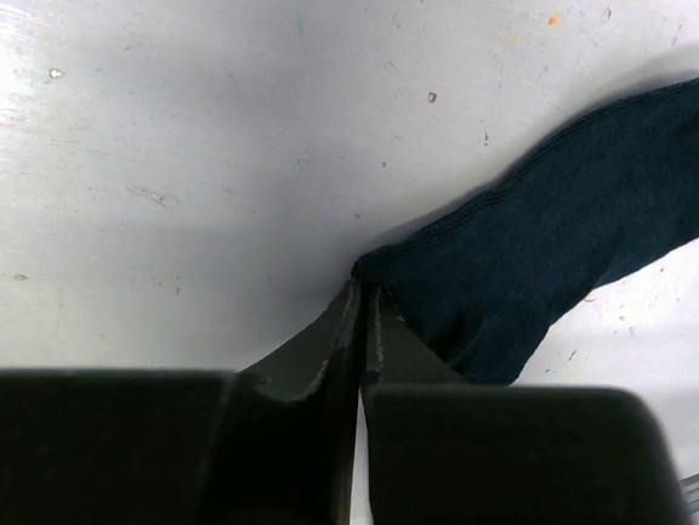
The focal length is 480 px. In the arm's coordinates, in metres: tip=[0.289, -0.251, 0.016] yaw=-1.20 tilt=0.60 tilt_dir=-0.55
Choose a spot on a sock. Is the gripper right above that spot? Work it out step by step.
Sock: at (670, 165)
Spot straight below the gripper: (357, 280)
Gap right in the image ≈ 0.133 m
Gap up in the image ≈ 0.020 m
Image right, in the arm's axes = (cos(yaw), sin(yaw)) = (cos(-1.20), sin(-1.20)) = (0.362, -0.932)
Image up, in the arm's axes = (-sin(yaw), cos(yaw)) = (0.932, 0.362)
Move = gap right · image right + gap up · image up = 0.133 · (0.362, -0.932) + 0.020 · (0.932, 0.362) = (0.067, -0.117) m
Goal = tip + move = (0.289, -0.251) + (0.067, -0.117) = (0.356, -0.368) m
Length of the move = √(0.067² + (-0.117)²) = 0.135 m
Lined up (within 0.02 m)? 0.135 ≥ 0.02, so no
